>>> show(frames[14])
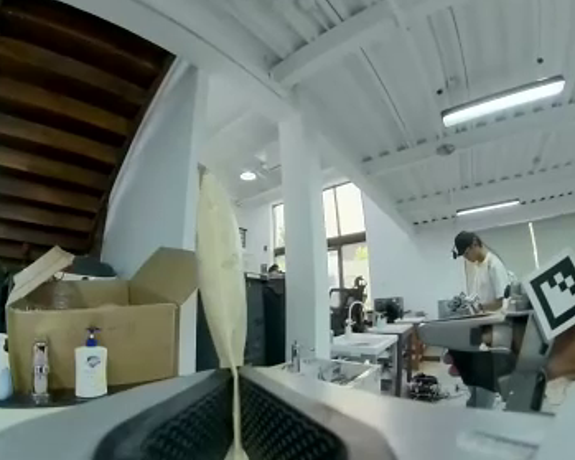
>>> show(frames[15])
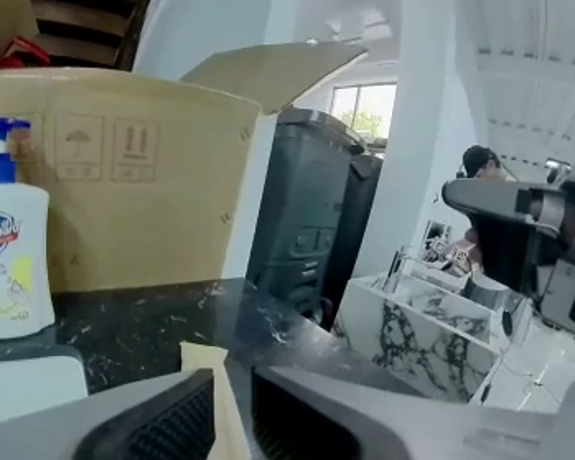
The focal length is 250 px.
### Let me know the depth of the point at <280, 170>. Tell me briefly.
The depth at the point at <280, 170> is 92 centimeters.

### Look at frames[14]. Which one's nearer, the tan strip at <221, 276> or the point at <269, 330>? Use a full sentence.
When the tan strip at <221, 276> and the point at <269, 330> are compared by distance to the camera, the closer is the tan strip at <221, 276>.

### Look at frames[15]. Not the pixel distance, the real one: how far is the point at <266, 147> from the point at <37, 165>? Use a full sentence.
The vector from the point at <266, 147> to the point at <37, 165> has a length of 57 centimeters.

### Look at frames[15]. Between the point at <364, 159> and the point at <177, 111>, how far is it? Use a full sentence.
The point at <364, 159> lies at a distance from the point at <177, 111> of about 136 centimeters.

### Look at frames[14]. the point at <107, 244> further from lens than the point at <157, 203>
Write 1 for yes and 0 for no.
1

